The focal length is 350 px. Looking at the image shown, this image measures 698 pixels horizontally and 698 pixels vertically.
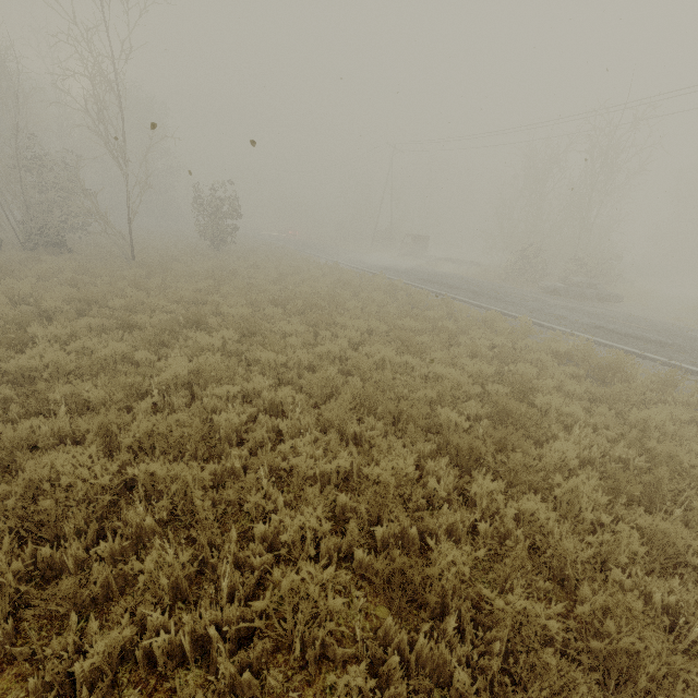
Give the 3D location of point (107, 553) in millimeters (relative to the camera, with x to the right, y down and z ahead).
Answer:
(-2221, 1880, 3209)

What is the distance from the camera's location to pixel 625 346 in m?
11.2

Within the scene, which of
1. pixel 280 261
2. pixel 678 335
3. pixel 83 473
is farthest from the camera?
pixel 280 261

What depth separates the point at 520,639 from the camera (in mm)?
2881

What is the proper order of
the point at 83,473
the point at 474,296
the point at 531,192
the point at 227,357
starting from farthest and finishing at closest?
the point at 531,192 > the point at 474,296 > the point at 227,357 > the point at 83,473

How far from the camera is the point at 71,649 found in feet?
8.04

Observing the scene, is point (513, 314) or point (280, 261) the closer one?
point (513, 314)

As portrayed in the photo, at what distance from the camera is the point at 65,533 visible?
347 centimetres

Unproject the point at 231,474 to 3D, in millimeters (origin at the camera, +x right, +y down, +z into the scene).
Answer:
(-1521, 1634, 4527)

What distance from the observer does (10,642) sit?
8.80ft

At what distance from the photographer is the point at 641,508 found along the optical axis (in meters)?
4.23

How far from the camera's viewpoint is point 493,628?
2748 millimetres

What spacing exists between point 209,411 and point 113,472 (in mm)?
1609

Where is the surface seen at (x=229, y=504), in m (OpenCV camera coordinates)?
(-1.41, 1.83, 4.11)

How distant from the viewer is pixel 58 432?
4719mm

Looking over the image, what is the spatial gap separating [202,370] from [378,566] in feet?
14.7

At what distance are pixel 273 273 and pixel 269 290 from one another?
517 centimetres

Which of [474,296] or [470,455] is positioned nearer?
[470,455]

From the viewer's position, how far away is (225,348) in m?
7.82

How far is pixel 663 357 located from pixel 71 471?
552 inches

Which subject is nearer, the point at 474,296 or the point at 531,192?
the point at 474,296
